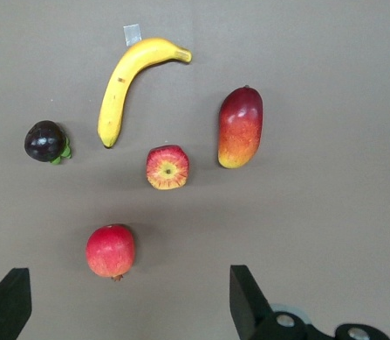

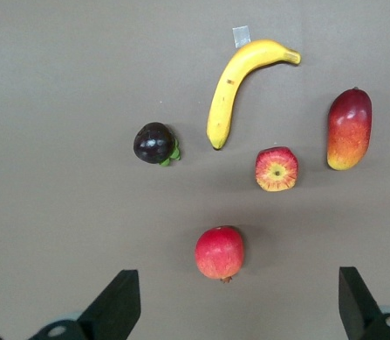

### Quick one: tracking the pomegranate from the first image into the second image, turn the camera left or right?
right

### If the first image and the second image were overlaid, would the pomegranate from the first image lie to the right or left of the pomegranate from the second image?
left

